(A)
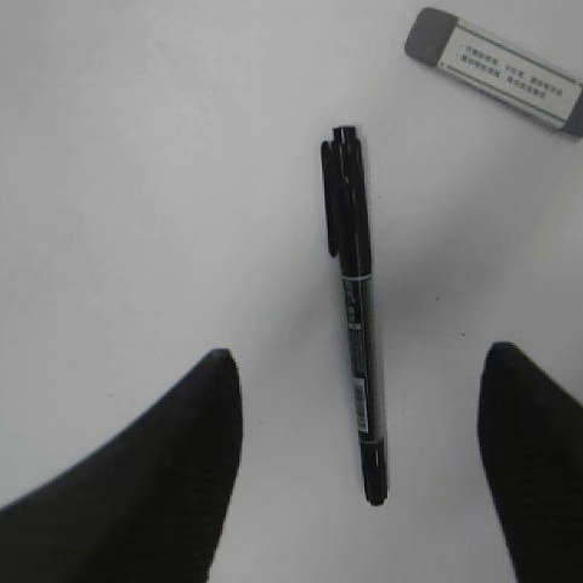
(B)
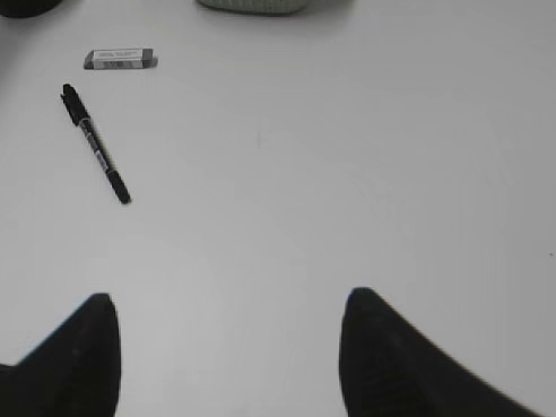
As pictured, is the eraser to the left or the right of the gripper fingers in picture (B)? left
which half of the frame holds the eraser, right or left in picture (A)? right
